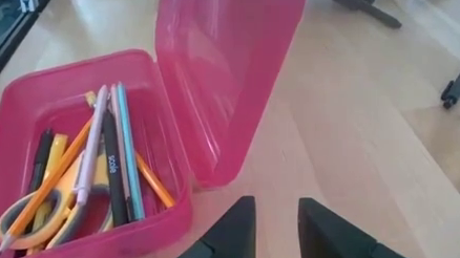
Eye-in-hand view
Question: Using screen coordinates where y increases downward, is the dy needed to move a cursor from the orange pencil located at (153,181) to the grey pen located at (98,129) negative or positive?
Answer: negative

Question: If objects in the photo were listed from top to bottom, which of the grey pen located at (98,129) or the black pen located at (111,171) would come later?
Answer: the black pen

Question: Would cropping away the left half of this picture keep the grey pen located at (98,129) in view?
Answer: no

